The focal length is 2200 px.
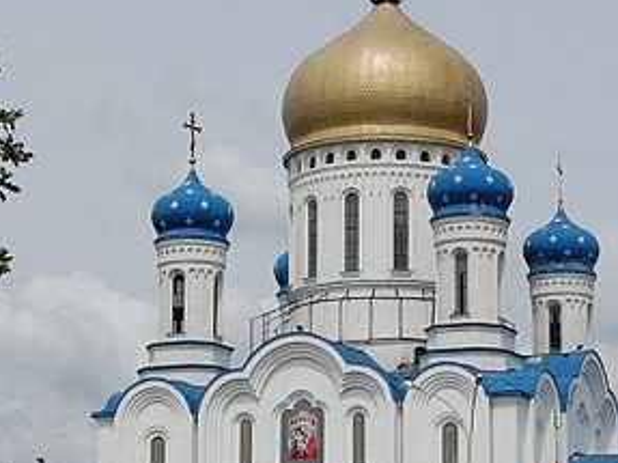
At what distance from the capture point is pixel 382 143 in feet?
236

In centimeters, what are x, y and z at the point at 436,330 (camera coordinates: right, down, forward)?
(390, 304, 6726)

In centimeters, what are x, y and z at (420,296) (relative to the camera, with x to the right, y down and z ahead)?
(364, 210, 7124)

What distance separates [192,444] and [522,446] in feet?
36.2

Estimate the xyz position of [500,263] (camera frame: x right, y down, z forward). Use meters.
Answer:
(5.90, 0.99, 67.49)

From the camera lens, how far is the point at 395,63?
7224cm

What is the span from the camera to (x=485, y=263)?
66877 millimetres

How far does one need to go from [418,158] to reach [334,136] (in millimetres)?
2853

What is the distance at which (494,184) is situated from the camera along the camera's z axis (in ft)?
221

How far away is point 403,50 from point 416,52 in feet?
1.41

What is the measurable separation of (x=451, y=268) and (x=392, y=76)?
806 centimetres

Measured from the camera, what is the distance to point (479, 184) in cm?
6723

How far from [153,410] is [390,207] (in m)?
10.1

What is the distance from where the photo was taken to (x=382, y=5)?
74.8 meters

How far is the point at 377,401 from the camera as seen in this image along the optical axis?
6676 centimetres

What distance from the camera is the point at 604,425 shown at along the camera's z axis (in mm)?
73096

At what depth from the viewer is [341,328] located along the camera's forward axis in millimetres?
71298

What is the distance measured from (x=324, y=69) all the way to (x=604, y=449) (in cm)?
1580
